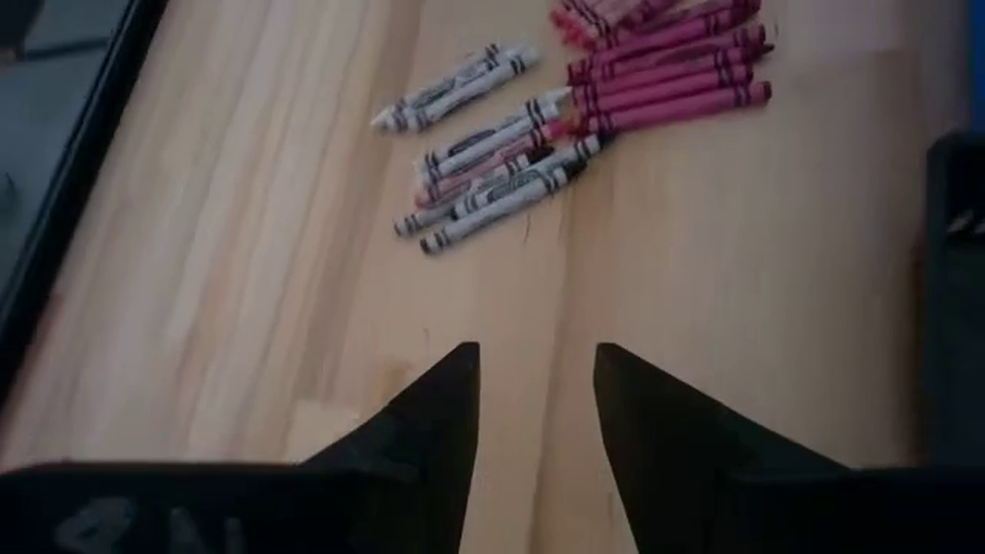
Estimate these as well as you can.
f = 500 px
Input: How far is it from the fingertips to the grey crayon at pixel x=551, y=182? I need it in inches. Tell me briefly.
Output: 5.8 in, roughly.
